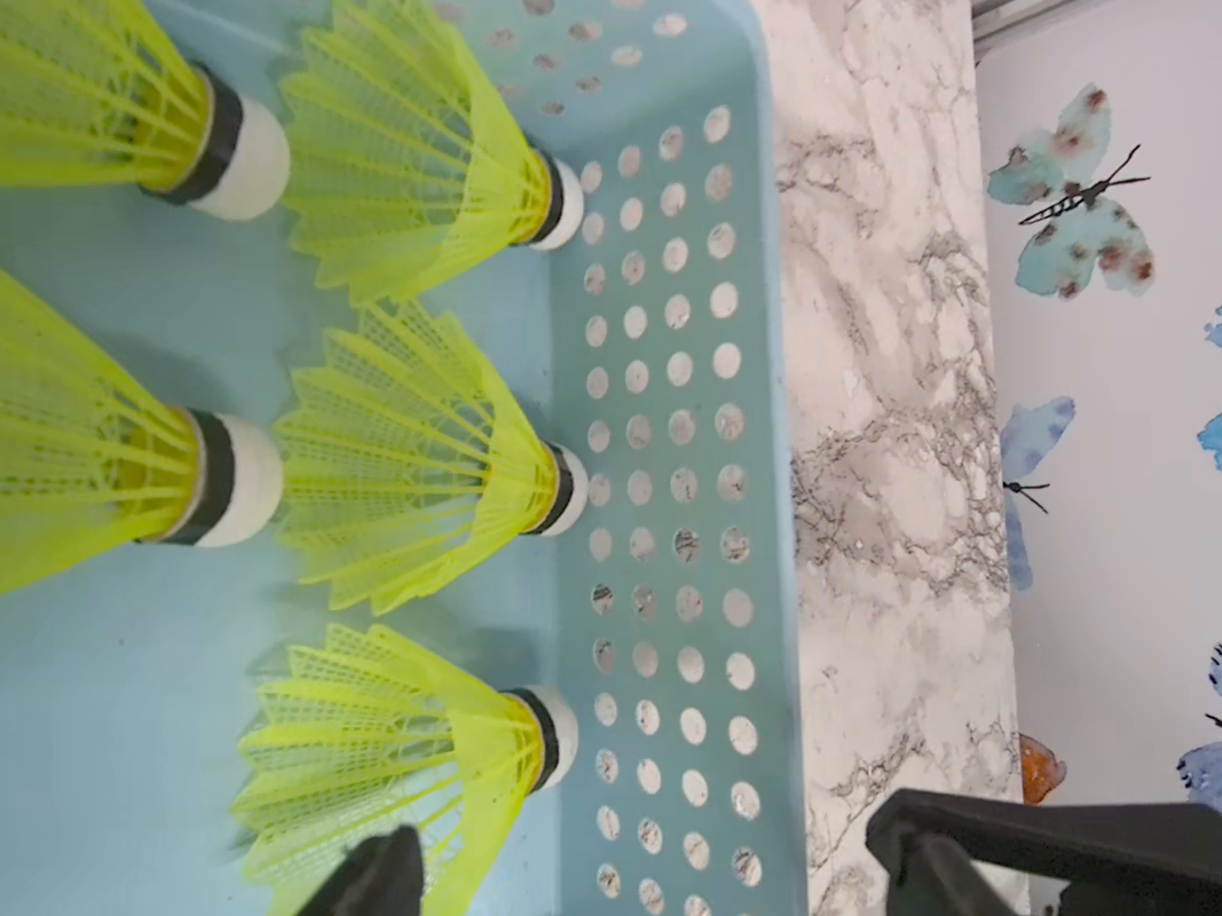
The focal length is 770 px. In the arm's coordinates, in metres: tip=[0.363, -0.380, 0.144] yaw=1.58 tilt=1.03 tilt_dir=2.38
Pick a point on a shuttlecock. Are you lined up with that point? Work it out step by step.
Shuttlecock: at (391, 740)
Where the gripper would land if lowered vertically: (250, 746)
Gap right in the image ≈ 0.031 m
Gap up in the image ≈ -0.002 m
Image right, in the arm's axes = (cos(yaw), sin(yaw)) = (cos(1.58), sin(1.58)) = (-0.009, 1.000)
Image up, in the arm's axes = (-sin(yaw), cos(yaw)) = (-1.000, -0.009)
Move = gap right × image right + gap up × image up = 0.031 × (-0.009, 1.000) + (-0.002) × (-1.000, -0.009) = (0.002, 0.031) m
New position = tip + move = (0.363, -0.380) + (0.002, 0.031) = (0.365, -0.349) m
Distance to move = √(0.002² + 0.031²) = 0.031 m
Lined up (within 0.02 m)? 0.031 ≥ 0.02, so no
